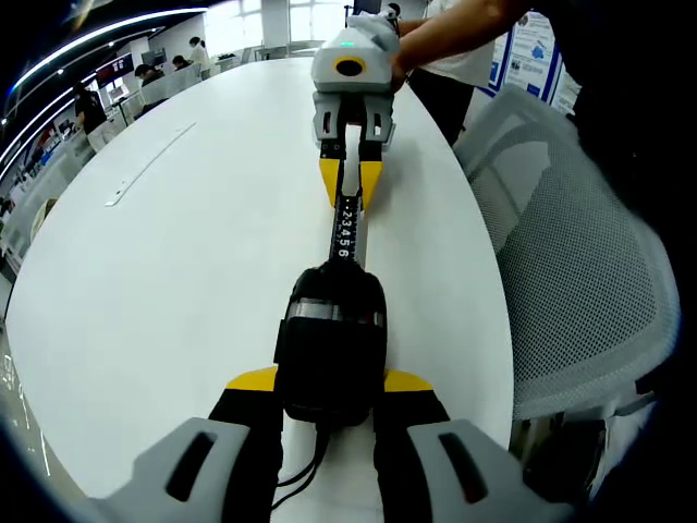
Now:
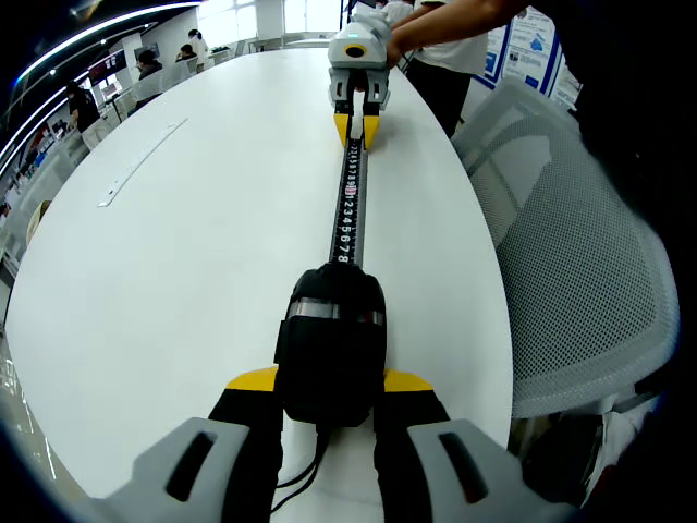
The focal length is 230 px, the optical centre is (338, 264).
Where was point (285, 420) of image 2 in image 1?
[285, 419]
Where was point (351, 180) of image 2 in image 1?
moved
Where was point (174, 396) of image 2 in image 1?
[175, 393]
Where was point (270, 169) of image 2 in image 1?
[275, 175]
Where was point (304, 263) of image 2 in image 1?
[304, 263]
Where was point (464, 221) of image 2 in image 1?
[464, 226]
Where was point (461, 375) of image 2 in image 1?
[461, 376]
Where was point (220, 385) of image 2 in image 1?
[221, 385]
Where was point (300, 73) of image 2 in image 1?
[304, 82]
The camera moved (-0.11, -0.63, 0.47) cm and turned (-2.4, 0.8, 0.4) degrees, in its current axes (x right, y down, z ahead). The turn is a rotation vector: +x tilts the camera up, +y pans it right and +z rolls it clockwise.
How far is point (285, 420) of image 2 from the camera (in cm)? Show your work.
Match in image 1: (285, 419)
Lens distortion: too large to triangulate
Estimated depth: about 13.1 cm
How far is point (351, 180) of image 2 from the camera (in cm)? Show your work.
Match in image 1: it moved, so can't triangulate
Estimated depth: about 25.1 cm
